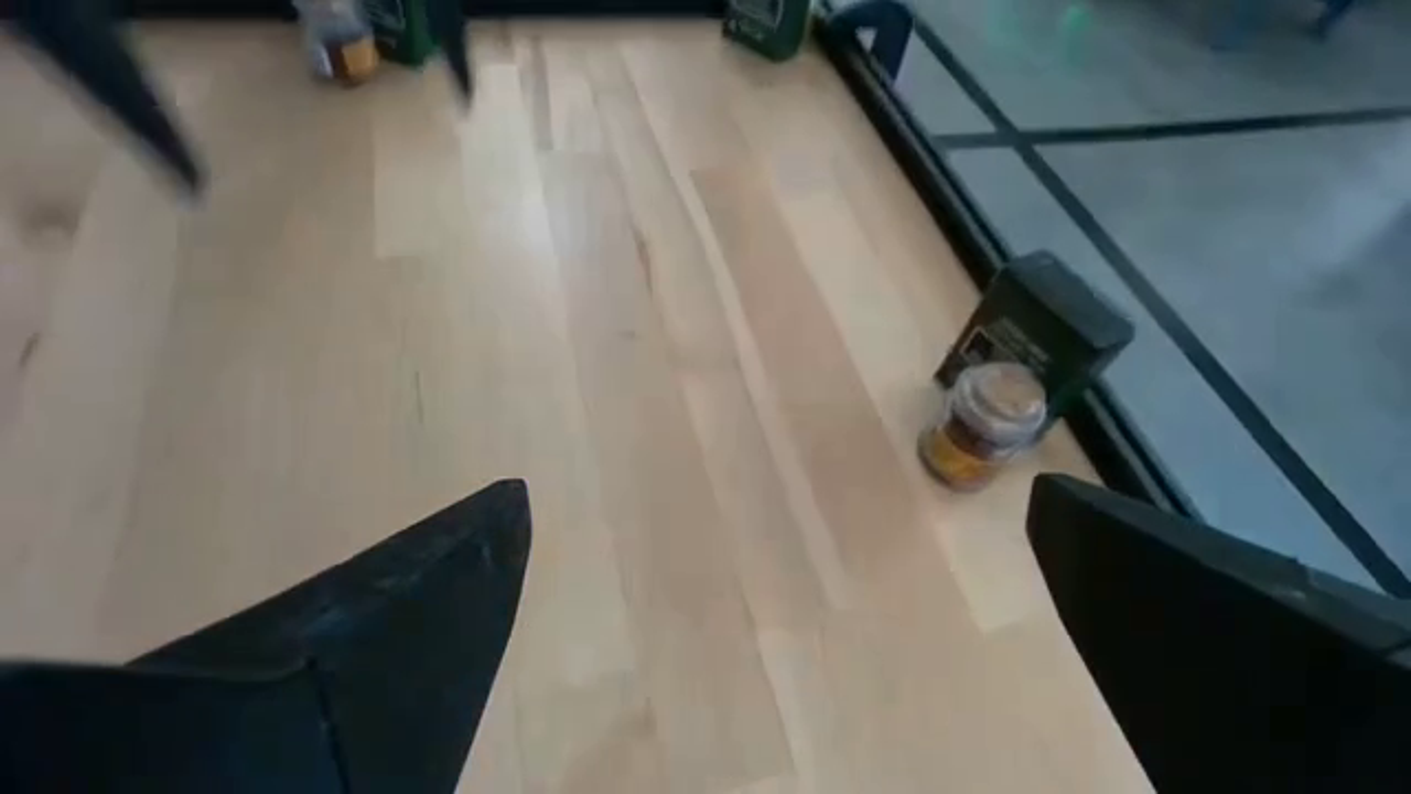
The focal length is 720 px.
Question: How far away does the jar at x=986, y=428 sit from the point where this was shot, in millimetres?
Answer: 306 mm

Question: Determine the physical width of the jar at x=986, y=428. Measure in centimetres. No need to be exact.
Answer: 4 cm

